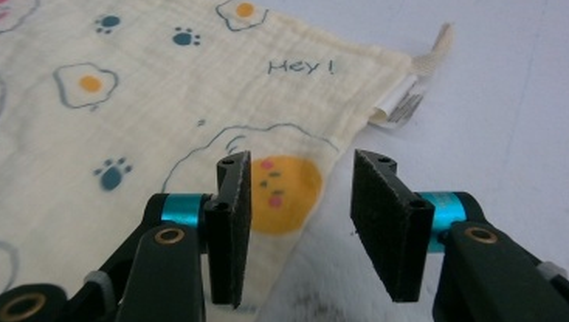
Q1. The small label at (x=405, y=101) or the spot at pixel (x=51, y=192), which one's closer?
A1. spot at pixel (x=51, y=192)

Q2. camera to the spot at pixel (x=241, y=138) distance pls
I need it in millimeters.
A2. 147

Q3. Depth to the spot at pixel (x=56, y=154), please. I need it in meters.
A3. 0.140

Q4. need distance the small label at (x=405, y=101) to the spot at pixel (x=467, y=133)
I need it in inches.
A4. 1.2

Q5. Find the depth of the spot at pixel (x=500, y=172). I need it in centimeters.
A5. 14.2

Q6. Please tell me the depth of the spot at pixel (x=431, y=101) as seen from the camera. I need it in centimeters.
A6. 16.1

